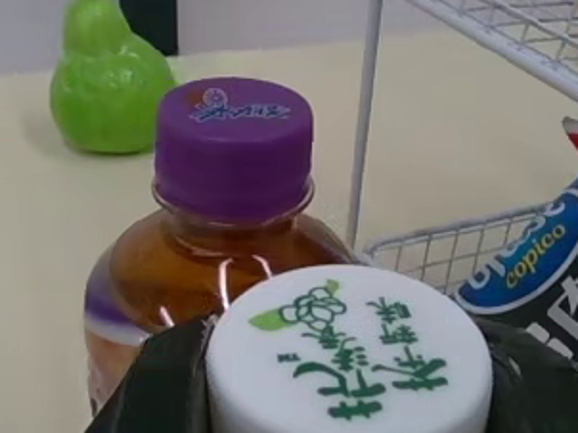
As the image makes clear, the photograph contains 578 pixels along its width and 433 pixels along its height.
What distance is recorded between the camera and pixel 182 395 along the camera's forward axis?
0.242ft

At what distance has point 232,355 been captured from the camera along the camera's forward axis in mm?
80

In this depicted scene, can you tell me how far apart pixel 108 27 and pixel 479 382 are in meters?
0.388

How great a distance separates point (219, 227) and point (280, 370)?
0.056 metres

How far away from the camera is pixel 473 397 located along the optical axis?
0.244 ft

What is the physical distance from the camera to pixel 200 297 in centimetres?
13.2

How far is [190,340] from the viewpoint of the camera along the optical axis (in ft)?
0.281

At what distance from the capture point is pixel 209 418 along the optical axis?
0.080 meters

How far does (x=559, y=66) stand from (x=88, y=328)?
0.119 m

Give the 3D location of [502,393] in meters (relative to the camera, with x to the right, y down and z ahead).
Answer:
(0.022, 0.018, 0.076)

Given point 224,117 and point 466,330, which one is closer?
point 466,330

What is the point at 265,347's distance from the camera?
8.2 cm

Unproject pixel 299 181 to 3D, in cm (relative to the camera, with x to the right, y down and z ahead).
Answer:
(0.2, -0.6, 13.5)

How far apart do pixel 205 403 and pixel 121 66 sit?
0.373m

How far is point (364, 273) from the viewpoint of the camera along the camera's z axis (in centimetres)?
9.4

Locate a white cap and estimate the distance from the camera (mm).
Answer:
[351, 389], 75 mm

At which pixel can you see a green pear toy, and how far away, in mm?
(104, 73), 423 mm

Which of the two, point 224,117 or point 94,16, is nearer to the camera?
point 224,117

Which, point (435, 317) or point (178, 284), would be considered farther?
point (178, 284)
